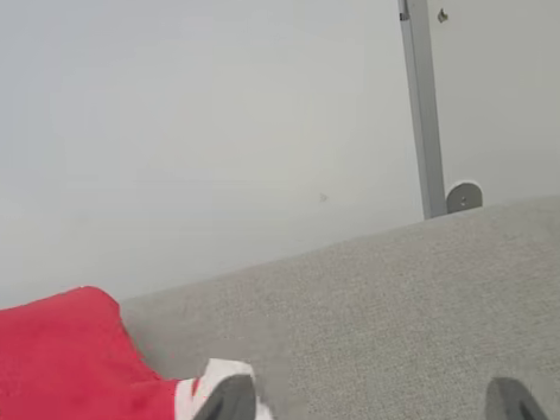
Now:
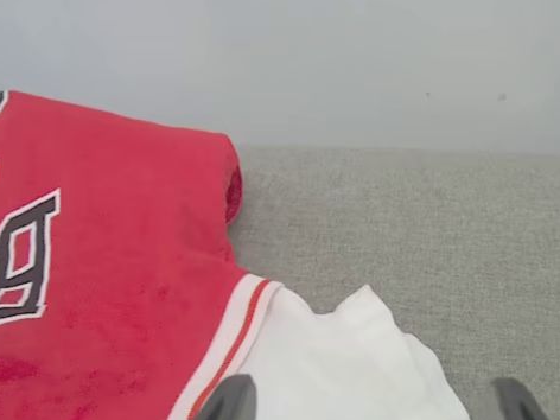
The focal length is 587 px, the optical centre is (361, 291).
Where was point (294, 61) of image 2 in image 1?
[139, 220]
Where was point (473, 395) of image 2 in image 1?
out of view
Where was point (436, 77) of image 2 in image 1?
[264, 199]
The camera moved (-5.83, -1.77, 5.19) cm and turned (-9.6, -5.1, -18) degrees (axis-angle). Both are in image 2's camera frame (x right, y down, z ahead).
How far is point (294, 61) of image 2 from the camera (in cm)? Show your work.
In image 1: (139, 220)
Lens distortion: small
Corrected for the turn = (139, 220) rotated by (9.6, 5.1, 18) degrees = (236, 63)
Disparity in x = 236 - 294 = -58 px
Pixels from centre = 236 - 361 = -125 px
Depth = (focal length * move right - pixels from centre * move ahead) / disparity = (587 * (-5.83) - (-125) * 5.19) / (-58) = (-3422.21 - (-648.75)) / (-58) = -2773.46 / (-58) = 47.8 cm
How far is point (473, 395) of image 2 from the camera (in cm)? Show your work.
In image 1: out of view, so can't triangulate
Depth by eye: about 23.4 cm
